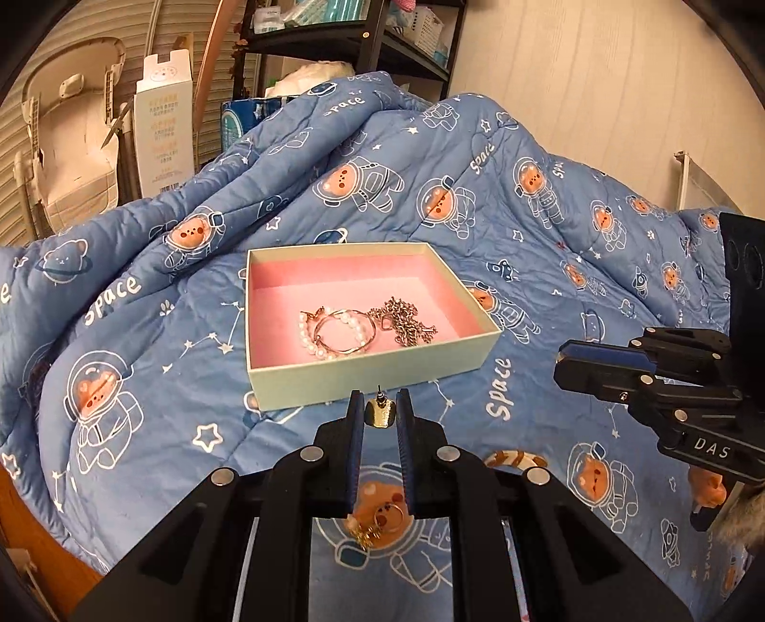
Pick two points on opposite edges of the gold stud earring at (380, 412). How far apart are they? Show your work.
True size ~ 1.5 cm
Opposite edges: (372, 426), (389, 399)
Size in pixels = sqrt((389 - 372)**2 + (426 - 399)**2) = 32 px
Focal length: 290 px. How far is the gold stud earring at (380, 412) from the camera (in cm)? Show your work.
Distance = focal length * true size / size in pixels = 290 * 1.5 / 32 = 13.6 cm
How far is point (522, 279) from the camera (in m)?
0.412
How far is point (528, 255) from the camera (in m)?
0.441
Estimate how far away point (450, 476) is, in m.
0.072
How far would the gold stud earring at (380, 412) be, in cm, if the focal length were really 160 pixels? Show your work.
Distance = focal length * true size / size in pixels = 160 * 1.5 / 32 = 7.5 cm
